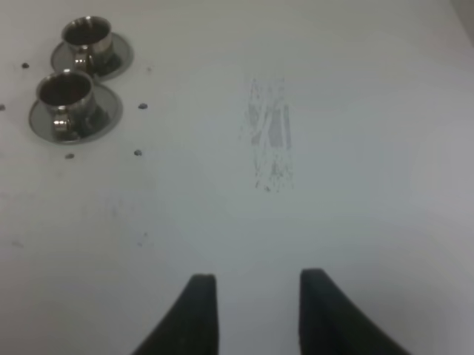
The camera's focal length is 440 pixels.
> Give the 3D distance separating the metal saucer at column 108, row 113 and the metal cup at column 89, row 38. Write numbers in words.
four inches
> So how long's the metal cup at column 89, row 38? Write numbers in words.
three inches
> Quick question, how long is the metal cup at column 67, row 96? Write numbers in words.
three inches
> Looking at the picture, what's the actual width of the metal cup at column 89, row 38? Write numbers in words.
two inches
